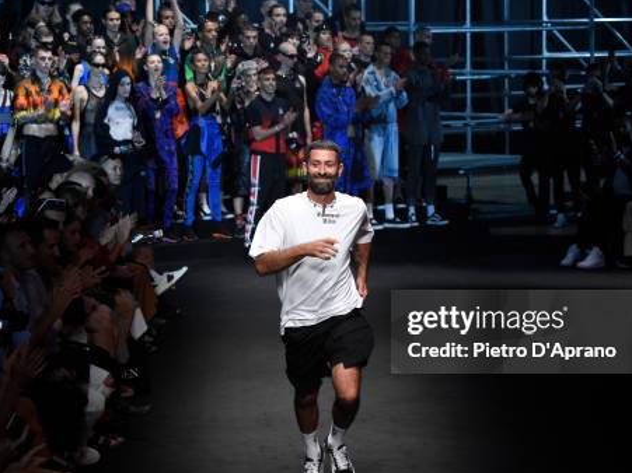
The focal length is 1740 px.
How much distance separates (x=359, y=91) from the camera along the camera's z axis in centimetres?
1847

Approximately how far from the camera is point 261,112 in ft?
57.2

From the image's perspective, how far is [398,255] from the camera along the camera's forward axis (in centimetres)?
1794

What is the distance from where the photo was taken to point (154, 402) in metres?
10.6

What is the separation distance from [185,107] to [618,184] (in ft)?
14.5

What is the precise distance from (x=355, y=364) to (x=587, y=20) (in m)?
14.3

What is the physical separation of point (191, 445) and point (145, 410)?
0.90 m

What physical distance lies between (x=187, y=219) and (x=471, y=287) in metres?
3.39

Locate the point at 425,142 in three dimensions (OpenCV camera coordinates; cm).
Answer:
(119, -103, 1902)

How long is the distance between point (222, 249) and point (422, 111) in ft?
9.66

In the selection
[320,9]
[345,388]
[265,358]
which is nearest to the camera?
[345,388]

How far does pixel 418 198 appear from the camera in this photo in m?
19.5

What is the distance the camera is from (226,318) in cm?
1391

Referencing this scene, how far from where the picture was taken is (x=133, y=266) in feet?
35.4

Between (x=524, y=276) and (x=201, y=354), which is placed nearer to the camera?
(x=201, y=354)

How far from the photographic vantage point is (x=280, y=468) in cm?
881

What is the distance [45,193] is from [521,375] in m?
3.48

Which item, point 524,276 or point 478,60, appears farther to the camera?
point 478,60

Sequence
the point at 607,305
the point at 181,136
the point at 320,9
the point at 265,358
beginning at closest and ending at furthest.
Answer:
the point at 265,358
the point at 607,305
the point at 181,136
the point at 320,9

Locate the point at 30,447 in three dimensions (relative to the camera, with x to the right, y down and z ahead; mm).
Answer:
(-1155, 852, 7033)

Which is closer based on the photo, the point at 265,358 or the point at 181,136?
the point at 265,358

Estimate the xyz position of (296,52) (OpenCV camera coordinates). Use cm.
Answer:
(-20, -192, 1814)

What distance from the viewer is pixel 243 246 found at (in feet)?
58.0
